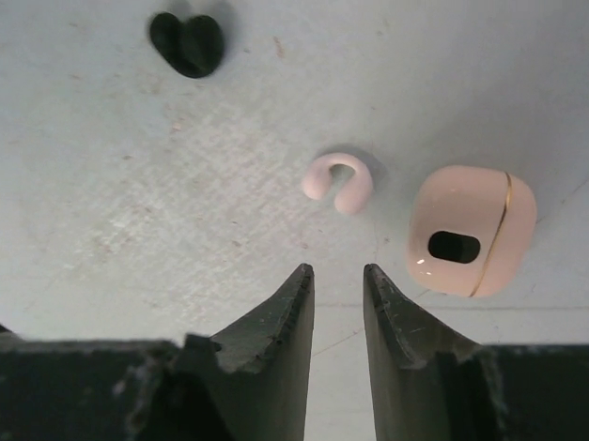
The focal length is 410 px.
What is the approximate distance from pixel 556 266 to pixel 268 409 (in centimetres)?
15.1

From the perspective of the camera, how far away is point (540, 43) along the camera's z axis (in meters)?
0.126

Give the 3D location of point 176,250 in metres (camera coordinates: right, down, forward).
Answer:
(-0.057, 0.015, 0.205)

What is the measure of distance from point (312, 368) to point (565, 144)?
0.548 feet

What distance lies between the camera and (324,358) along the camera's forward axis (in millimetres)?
220

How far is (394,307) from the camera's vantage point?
9.7 centimetres

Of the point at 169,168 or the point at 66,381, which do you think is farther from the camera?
the point at 169,168

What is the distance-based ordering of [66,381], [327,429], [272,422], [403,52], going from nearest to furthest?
1. [66,381]
2. [272,422]
3. [403,52]
4. [327,429]

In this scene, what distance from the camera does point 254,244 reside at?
193 millimetres

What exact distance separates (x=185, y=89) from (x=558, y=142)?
0.143 metres

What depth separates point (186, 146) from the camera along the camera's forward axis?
17.6cm

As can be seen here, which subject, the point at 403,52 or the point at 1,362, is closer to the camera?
the point at 1,362

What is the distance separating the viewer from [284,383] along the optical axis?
85 mm

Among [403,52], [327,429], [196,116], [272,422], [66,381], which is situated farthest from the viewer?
[327,429]

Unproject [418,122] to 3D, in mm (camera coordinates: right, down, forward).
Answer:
(47, -37, 148)

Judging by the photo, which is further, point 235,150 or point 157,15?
point 235,150

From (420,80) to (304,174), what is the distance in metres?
0.058

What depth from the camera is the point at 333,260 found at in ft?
0.613

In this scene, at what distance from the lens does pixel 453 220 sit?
140 mm

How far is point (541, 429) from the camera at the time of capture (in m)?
0.028

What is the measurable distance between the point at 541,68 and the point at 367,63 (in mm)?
60

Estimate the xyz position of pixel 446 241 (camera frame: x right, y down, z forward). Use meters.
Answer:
(0.056, 0.008, 0.144)

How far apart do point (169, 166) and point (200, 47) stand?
5.8 centimetres
